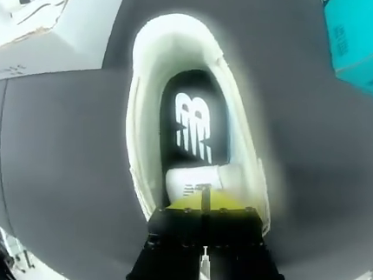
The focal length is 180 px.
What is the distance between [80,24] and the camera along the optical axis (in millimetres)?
136

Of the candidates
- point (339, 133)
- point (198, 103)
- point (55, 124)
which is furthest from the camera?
point (55, 124)

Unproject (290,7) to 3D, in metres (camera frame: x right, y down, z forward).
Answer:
(0.147, -0.191, 0.181)

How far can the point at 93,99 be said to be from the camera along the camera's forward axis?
0.659 feet

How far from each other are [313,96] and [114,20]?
0.28 metres

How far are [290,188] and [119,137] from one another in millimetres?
207

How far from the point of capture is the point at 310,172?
0.608 feet

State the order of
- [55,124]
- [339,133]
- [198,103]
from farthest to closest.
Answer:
[55,124]
[339,133]
[198,103]

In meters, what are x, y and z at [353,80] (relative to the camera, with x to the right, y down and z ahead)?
(0.230, -0.077, 0.165)

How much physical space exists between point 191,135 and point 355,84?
0.25 m

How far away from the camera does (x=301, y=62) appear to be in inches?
7.22

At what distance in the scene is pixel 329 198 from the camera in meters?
0.18

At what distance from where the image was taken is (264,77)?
18.7 cm

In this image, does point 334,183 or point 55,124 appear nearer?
point 334,183

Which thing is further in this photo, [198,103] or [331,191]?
[331,191]

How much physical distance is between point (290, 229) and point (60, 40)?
0.33 meters

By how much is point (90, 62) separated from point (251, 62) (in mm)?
189

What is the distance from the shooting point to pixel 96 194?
203mm

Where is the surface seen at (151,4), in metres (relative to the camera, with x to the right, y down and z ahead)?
(-0.054, -0.179, 0.194)

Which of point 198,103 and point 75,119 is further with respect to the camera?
point 75,119

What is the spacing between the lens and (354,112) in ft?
0.58

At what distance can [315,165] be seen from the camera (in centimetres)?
18.5

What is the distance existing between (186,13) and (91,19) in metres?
0.12
